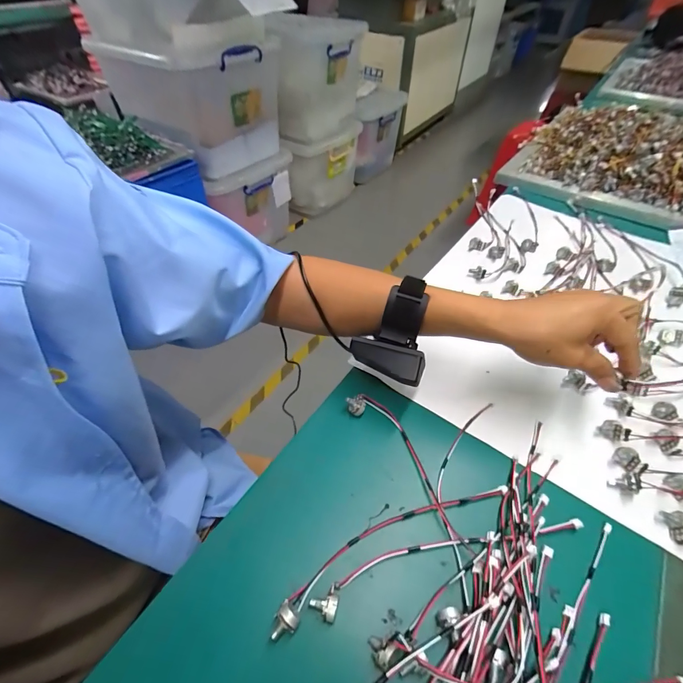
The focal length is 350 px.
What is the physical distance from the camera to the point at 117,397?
0.802ft

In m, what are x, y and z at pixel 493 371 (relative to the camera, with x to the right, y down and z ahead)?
(0.171, 0.033, 0.398)

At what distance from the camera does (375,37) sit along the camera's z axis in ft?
6.660

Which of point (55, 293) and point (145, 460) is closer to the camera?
point (55, 293)

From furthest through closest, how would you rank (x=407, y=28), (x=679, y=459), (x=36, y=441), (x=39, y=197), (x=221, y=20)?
(x=407, y=28), (x=221, y=20), (x=679, y=459), (x=36, y=441), (x=39, y=197)

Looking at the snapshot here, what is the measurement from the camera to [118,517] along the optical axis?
0.916ft

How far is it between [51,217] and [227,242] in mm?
134

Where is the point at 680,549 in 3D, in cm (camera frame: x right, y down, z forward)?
(27.2, 16.6, 28.2)

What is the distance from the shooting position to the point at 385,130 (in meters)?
2.057

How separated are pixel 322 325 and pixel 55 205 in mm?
219

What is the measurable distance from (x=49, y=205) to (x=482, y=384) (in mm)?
393

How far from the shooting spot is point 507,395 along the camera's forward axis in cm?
37.9

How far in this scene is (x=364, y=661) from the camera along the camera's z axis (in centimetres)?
24.0

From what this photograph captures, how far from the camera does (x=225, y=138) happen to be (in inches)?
50.33

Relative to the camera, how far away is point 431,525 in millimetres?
301

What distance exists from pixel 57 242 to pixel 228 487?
37.2 centimetres

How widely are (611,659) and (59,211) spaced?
431 mm

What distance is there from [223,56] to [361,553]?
54.85 inches

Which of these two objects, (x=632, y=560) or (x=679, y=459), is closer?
(x=632, y=560)

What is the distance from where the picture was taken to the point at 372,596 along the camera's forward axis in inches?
10.39

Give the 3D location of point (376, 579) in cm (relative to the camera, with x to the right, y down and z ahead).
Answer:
(2.7, 18.3, 27.1)

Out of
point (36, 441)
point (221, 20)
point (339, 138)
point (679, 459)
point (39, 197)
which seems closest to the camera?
point (39, 197)

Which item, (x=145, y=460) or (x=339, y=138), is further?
(x=339, y=138)
